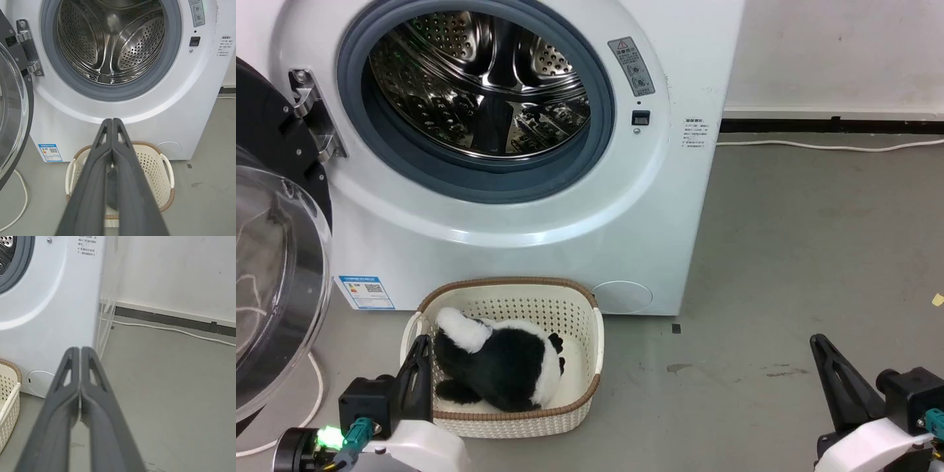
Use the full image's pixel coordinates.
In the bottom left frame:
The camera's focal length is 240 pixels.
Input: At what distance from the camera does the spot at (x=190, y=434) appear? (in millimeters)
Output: around 694 millimeters
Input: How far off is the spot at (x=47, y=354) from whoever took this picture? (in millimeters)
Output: around 538 millimeters
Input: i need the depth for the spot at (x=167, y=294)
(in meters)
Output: around 0.968 meters
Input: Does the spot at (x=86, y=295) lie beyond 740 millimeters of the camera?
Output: no
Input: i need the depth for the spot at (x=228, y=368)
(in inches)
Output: around 35.8 inches
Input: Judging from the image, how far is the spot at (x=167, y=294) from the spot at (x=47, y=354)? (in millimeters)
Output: around 599 millimeters
